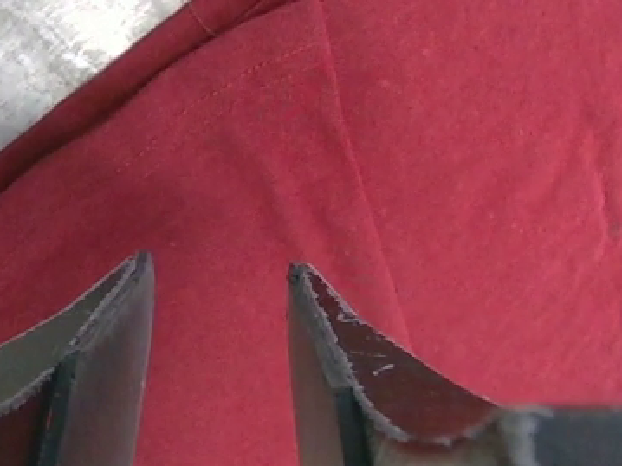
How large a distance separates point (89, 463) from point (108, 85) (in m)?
0.11

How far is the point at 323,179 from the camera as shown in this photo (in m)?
0.23

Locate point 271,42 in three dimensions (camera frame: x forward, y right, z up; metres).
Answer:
(0.192, -0.012, 0.055)

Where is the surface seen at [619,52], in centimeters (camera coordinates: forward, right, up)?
(30.0, 13.2, 7.8)

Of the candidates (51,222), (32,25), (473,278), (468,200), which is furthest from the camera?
(473,278)

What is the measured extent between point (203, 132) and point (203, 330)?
7.1cm

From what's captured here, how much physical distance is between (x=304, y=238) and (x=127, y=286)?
117mm

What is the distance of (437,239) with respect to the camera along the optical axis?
283mm

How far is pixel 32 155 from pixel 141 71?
0.04 m

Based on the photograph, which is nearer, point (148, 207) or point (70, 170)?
point (70, 170)

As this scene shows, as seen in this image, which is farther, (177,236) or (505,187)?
(505,187)

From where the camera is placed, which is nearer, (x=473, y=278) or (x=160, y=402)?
(x=160, y=402)

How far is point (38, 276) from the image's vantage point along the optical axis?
183 millimetres

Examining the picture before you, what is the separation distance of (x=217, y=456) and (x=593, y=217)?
216 millimetres

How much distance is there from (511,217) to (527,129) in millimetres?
42

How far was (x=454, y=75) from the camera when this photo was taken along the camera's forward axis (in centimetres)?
24.7

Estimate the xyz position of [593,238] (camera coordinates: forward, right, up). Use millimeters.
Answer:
(356, 141, -2)

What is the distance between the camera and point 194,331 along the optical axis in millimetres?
225

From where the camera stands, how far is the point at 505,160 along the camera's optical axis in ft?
0.94

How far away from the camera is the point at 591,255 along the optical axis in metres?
0.36

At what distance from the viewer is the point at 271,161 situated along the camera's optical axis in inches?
8.32

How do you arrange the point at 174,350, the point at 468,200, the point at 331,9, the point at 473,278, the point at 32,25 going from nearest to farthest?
the point at 32,25 → the point at 331,9 → the point at 174,350 → the point at 468,200 → the point at 473,278

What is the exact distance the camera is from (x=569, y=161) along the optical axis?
0.31m
